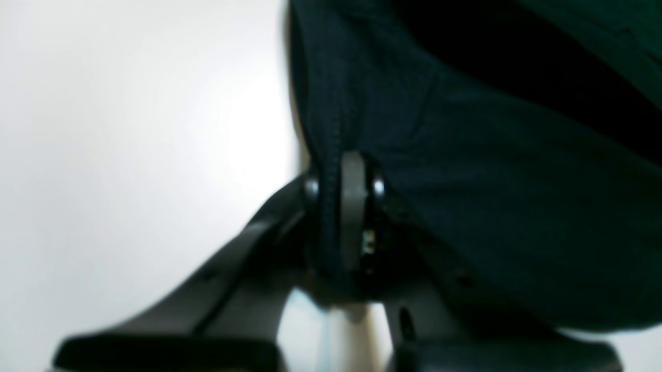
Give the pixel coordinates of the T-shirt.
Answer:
[492,206]

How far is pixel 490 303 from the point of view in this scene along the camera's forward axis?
2.16 inches

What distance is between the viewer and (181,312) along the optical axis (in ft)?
0.17

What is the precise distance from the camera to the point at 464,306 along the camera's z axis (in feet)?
0.18
